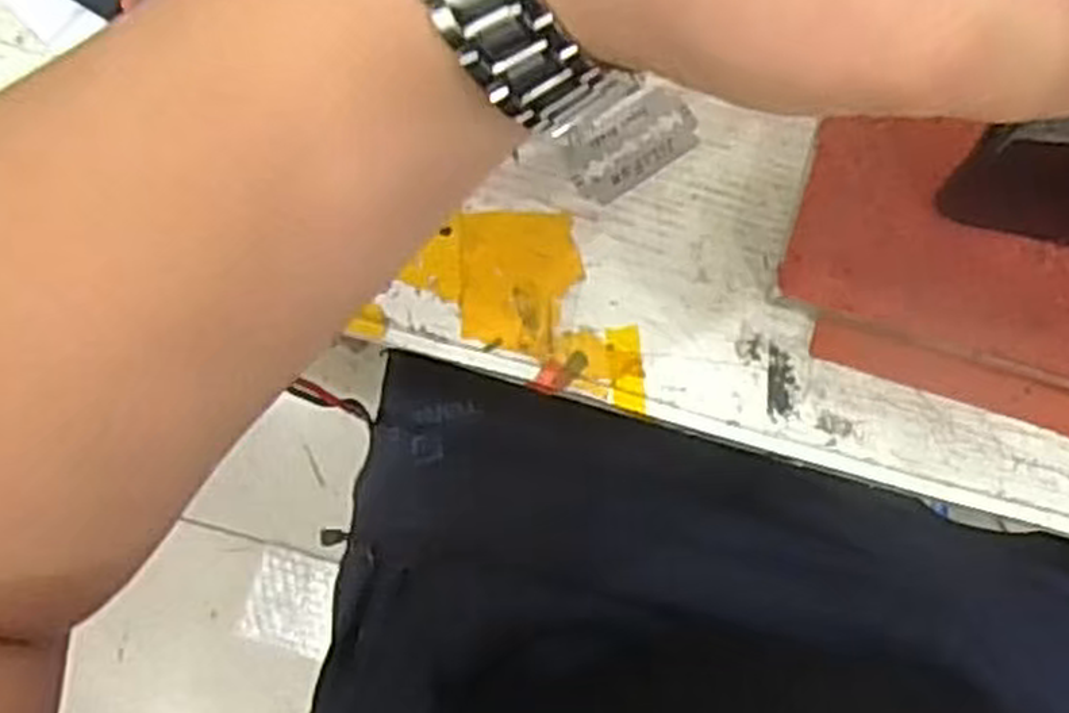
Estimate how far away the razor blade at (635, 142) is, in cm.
32.4
